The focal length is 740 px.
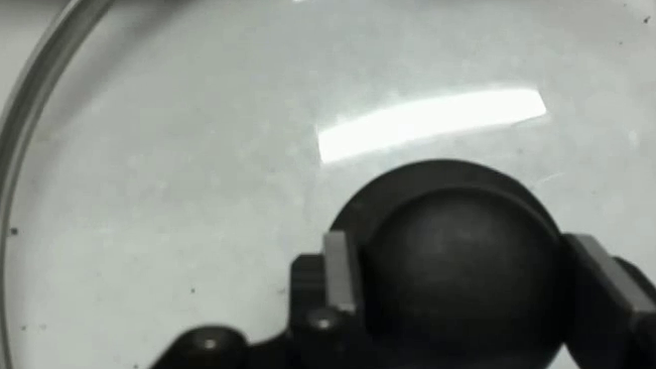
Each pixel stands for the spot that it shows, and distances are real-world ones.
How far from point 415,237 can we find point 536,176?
11.1cm

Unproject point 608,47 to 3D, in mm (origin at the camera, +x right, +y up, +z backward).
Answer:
(101, 49, -269)

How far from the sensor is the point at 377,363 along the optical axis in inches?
4.42

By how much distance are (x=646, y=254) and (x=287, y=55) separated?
5.59 inches

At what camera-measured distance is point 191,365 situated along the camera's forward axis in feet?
0.363

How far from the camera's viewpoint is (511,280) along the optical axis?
0.525 feet

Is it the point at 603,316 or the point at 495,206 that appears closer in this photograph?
the point at 603,316

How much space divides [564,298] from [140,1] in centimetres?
18.0

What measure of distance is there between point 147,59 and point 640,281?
0.595 feet

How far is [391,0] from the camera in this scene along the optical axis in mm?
269

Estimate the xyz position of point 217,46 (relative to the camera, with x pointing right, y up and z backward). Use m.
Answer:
(-0.039, 0.049, -0.262)

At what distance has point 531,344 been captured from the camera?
0.159 meters

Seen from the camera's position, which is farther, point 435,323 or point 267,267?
point 267,267

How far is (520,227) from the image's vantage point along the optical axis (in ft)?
0.542

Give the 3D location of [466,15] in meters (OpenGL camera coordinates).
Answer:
(0.050, 0.061, -0.269)

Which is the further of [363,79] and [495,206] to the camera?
[363,79]

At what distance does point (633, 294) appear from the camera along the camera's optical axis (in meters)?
0.139

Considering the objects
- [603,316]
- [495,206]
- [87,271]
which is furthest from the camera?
[87,271]

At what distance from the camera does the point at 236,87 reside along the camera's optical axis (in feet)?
0.853

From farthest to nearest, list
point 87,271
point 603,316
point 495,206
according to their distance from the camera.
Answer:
point 87,271 > point 495,206 > point 603,316

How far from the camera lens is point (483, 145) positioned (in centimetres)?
26.1

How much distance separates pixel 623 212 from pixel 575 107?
1.58 inches

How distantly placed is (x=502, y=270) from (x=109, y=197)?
14.5cm
